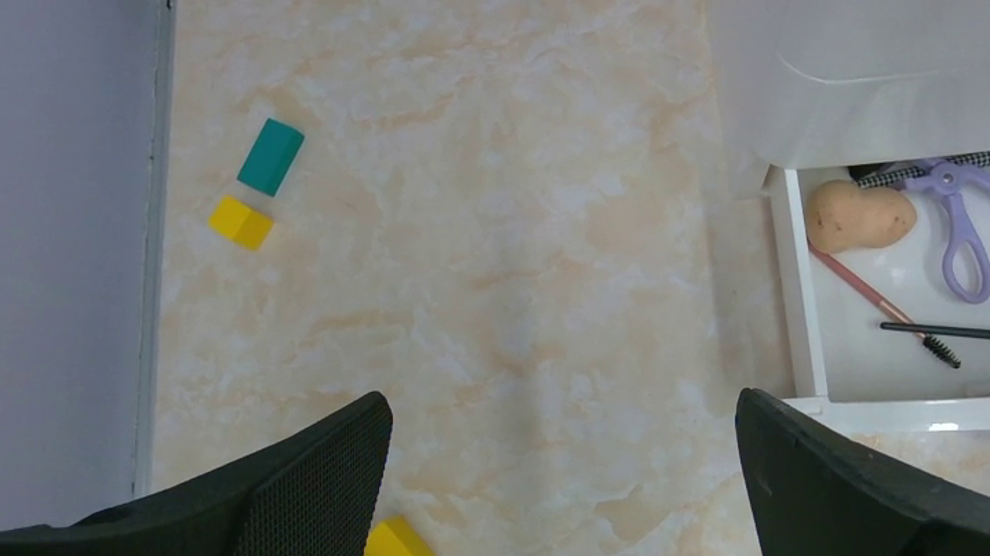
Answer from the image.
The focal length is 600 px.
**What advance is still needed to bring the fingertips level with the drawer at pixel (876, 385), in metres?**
0.104 m in the pointing direction.

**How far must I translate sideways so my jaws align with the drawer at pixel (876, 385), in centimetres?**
Roughly 17.2 cm right for the drawer at pixel (876, 385).

